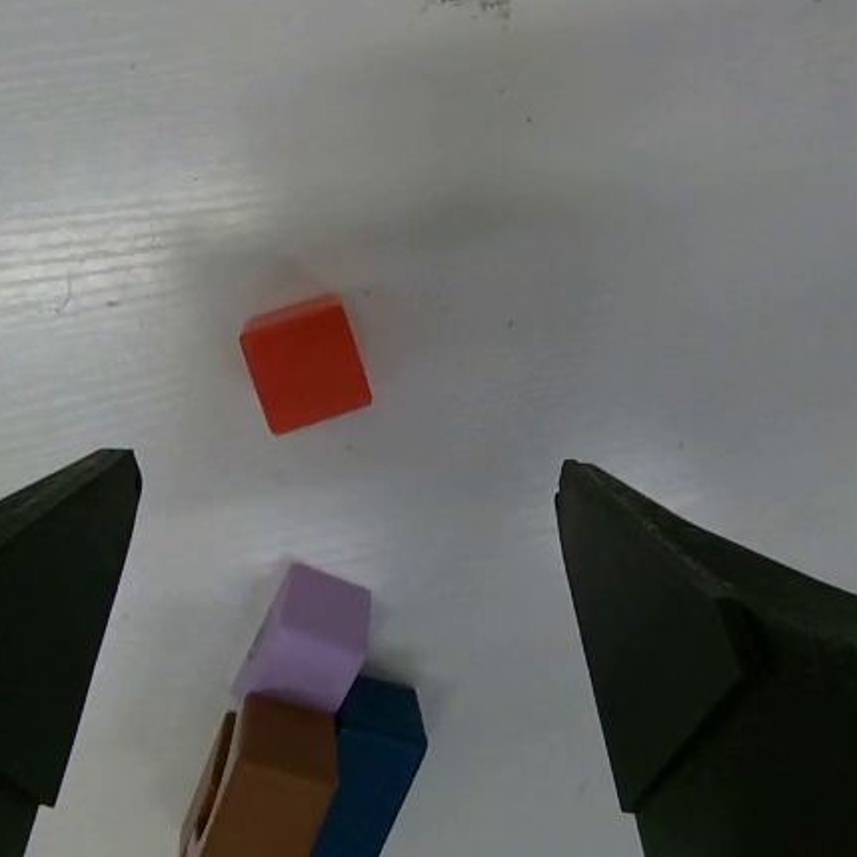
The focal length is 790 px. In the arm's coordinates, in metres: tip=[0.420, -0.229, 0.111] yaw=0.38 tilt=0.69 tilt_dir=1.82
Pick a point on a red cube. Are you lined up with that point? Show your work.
Red cube: at (304, 362)
Spot straight below the gripper: (327, 396)
Offset right in the image: about -0.007 m
Offset up in the image: about 0.010 m
Image right, in the arm's axes = (cos(yaw), sin(yaw)) = (cos(0.38), sin(0.38)) = (0.929, 0.371)
Image up, in the arm's axes = (-sin(yaw), cos(yaw)) = (-0.371, 0.929)
Move = offset right * image right + offset up * image up = -0.007 * (0.929, 0.371) + 0.010 * (-0.371, 0.929) = (-0.010, 0.007) m
Goal = tip + move = (0.420, -0.229) + (-0.010, 0.007) = (0.410, -0.222) m
Distance to move = sqrt((-0.010)^2 + 0.007^2) = 0.012 m
Lined up (within 0.02 m)? 0.012 < 0.02, so yes
